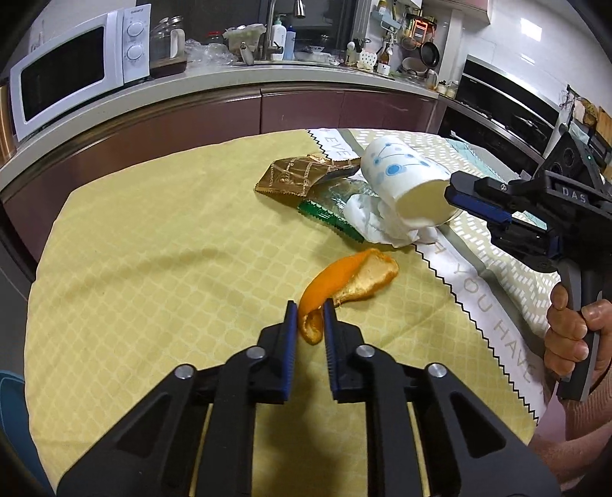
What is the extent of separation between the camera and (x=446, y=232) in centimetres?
21.5

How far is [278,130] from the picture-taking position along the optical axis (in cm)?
62.8

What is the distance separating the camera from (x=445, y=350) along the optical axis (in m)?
0.127

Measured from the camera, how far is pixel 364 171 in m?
0.183

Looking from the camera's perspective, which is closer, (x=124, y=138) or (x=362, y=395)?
(x=362, y=395)

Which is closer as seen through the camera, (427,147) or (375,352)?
(375,352)

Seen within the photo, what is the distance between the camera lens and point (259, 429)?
0.087 m

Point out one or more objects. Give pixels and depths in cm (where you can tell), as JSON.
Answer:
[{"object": "crumpled white tissue", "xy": [378, 222], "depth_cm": 16.3}, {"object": "yellow tablecloth", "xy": [152, 249], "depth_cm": 15.0}, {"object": "microwave", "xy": [76, 65]}, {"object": "kitchen counter", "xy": [191, 82], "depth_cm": 37.1}, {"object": "green wrapper", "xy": [329, 216], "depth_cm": 18.2}, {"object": "gold wrapper", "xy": [298, 174], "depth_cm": 19.5}]

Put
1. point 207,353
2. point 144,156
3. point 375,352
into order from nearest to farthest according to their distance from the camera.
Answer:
point 375,352
point 207,353
point 144,156

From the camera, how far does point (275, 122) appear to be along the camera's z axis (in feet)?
1.970

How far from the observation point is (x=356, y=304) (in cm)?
14.6

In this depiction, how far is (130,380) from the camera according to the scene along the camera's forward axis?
0.286 ft

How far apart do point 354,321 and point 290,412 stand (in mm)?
66

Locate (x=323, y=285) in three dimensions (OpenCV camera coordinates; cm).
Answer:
(0.9, 2.1, 12.9)

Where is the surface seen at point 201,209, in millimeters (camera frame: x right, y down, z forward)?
(-91, -32, 186)

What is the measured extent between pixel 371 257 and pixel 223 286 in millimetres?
98

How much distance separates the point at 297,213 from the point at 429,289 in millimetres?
124
